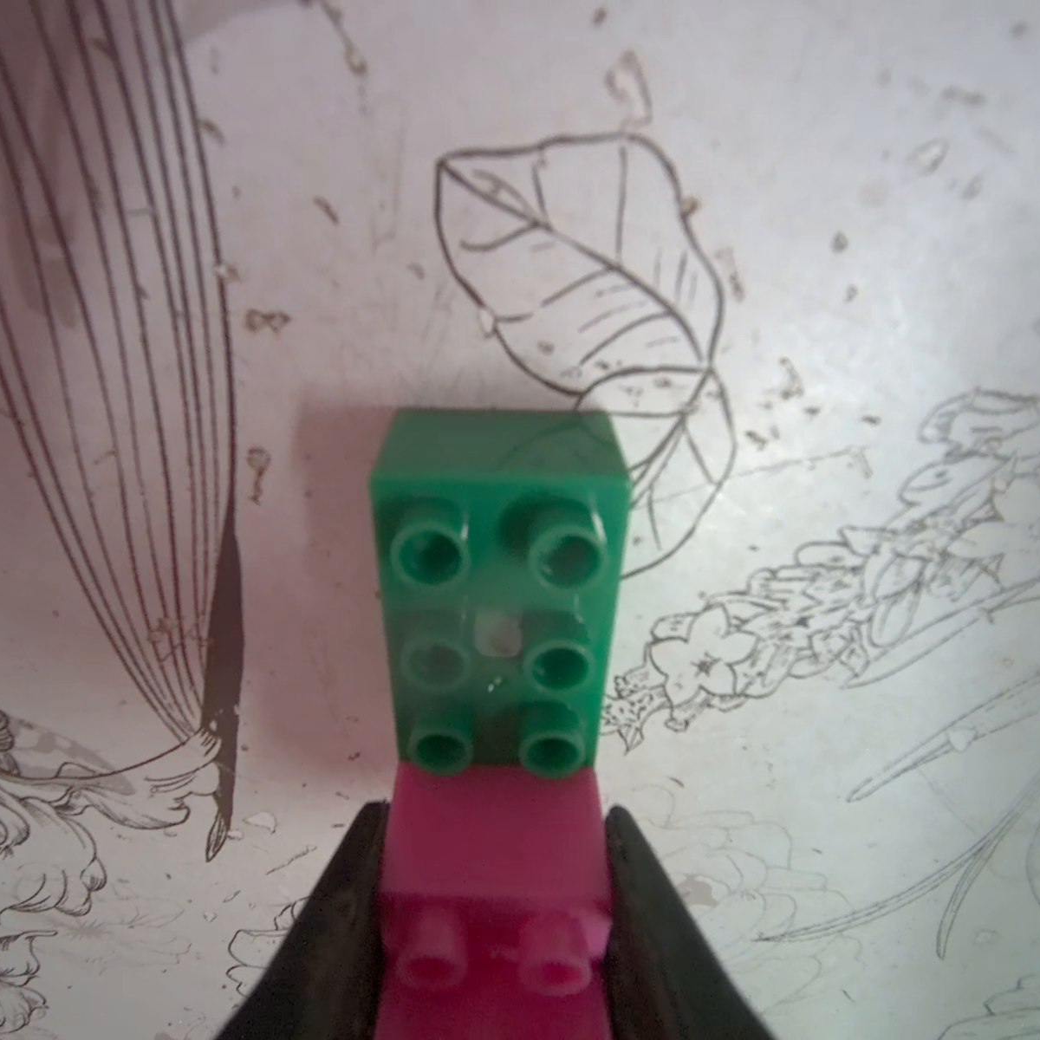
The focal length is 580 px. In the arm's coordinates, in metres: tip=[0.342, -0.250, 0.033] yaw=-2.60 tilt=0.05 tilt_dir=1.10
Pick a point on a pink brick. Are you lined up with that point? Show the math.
Pink brick: at (499, 838)
Going straight down, the gripper lands at: (497, 839)
Offset right in the picture ≈ 0.001 m
Offset up in the picture ≈ 0.009 m
Picture right, in the arm's axes = (cos(yaw), sin(yaw)) = (cos(-2.60), sin(-2.60)) = (-0.857, -0.516)
Picture up, in the arm's axes = (-sin(yaw), cos(yaw)) = (0.516, -0.857)
Move = offset right × picture right + offset up × picture up = 0.001 × (-0.857, -0.516) + 0.009 × (0.516, -0.857) = (0.004, -0.008) m
New position = tip + move = (0.342, -0.250) + (0.004, -0.008) = (0.346, -0.258) m
Distance to move = √(0.004² + (-0.008)²) = 0.009 m
Lined up (within 0.02 m)? 0.009 < 0.02, so yes
